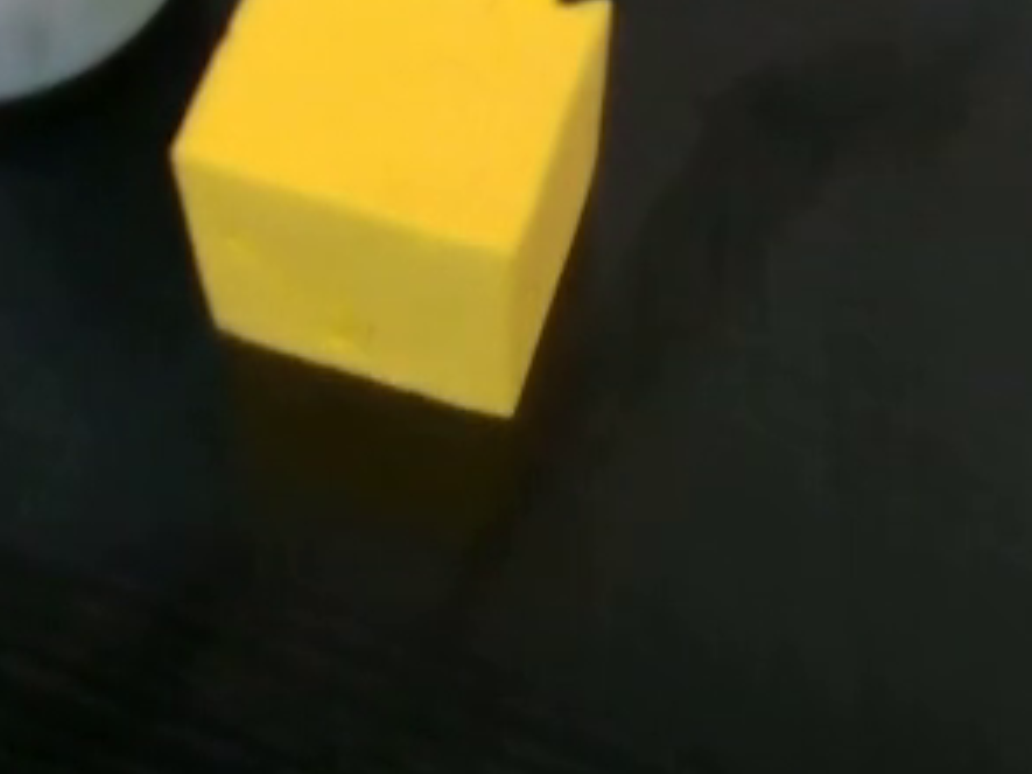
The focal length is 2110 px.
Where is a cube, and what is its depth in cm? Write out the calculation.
Pixel: (393, 145)
Endpoints: (199, 86), (582, 211)
Size in pixels = sqrt((582 - 199)**2 + (211 - 86)**2) = 403 px
Real size ~ 4.5 cm
Distance from the camera = focal length * real size / size in pixels = 2110 * 4.5 / 403 = 23.6 cm
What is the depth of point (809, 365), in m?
0.259
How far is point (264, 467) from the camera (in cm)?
23.8
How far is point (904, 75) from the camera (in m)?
0.278
